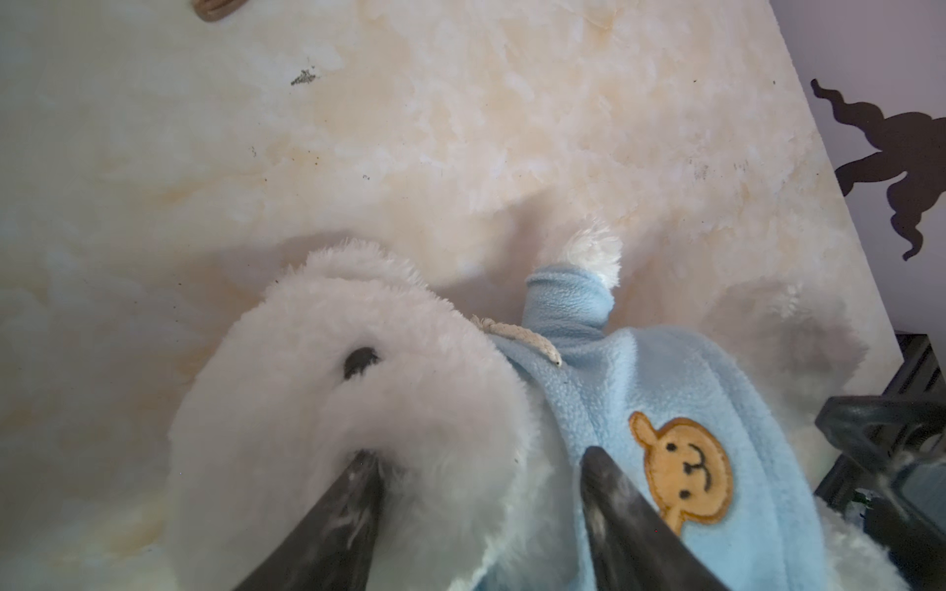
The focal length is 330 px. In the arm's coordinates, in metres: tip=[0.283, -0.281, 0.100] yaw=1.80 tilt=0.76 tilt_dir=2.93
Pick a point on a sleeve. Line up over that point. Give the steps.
Sleeve: pixel (563, 302)
Going straight down, the gripper lands at: (411, 419)
Offset right in the image ~ 0.065 m
Offset up in the image ~ 0.055 m
Image right, in the arm's axes = (cos(yaw), sin(yaw)) = (cos(1.80), sin(1.80)) = (-0.227, 0.974)
Image up, in the arm's axes = (-sin(yaw), cos(yaw)) = (-0.974, -0.227)
Move = offset right * image right + offset up * image up = 0.065 * (-0.227, 0.974) + 0.055 * (-0.974, -0.227) = (-0.068, 0.051) m
Goal = tip + move = (0.283, -0.281) + (-0.068, 0.051) = (0.215, -0.230) m
Length of the move = sqrt((-0.068)**2 + 0.051**2) = 0.085 m
Lined up before moving (within 0.02 m)? 0.085 >= 0.02, so no
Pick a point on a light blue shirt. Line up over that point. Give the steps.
Light blue shirt: pixel (639, 378)
Going straight down, the gripper lands at: (411, 419)
Offset right in the image ~ 0.074 m
Offset up in the image ~ 0.022 m
Image right, in the arm's axes = (cos(yaw), sin(yaw)) = (cos(1.80), sin(1.80)) = (-0.227, 0.974)
Image up, in the arm's axes = (-sin(yaw), cos(yaw)) = (-0.974, -0.227)
Move = offset right * image right + offset up * image up = 0.074 * (-0.227, 0.974) + 0.022 * (-0.974, -0.227) = (-0.038, 0.067) m
Goal = tip + move = (0.283, -0.281) + (-0.038, 0.067) = (0.245, -0.214) m
Length of the move = sqrt((-0.038)**2 + 0.067**2) = 0.077 m
Lined up before moving (within 0.02 m)? 0.077 >= 0.02, so no
